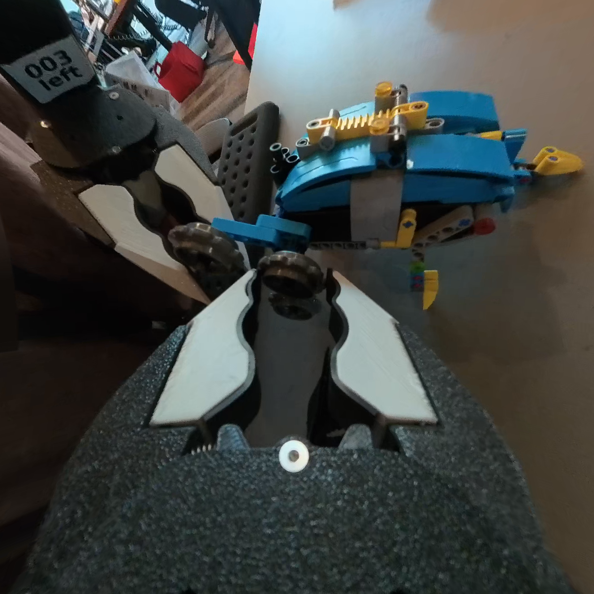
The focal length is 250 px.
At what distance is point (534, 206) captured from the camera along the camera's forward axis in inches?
6.12

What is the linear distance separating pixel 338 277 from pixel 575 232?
0.464 feet

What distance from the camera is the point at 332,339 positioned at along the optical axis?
0.705 ft

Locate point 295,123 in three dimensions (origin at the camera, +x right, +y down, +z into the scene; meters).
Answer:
(-0.002, -0.222, 0.319)

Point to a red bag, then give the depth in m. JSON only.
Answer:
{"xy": [179, 71], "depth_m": 2.374}

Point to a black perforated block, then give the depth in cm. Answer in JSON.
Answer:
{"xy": [247, 160], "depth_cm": 32.3}

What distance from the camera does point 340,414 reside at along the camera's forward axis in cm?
7.4

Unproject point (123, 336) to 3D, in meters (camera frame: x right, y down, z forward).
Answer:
(-0.182, 0.041, 0.262)

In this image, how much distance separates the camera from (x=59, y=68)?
0.140 metres

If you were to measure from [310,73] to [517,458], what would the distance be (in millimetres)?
436

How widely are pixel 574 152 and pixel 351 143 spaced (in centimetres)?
14.4

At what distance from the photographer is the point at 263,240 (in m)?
0.138

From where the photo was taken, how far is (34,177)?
0.198m

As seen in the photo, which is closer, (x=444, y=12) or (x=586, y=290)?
(x=586, y=290)

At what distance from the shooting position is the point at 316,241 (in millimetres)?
155

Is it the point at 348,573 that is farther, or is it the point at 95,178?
the point at 95,178

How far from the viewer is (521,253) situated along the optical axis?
0.154m

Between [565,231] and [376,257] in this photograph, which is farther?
[376,257]

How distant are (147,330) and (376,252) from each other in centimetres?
27.0
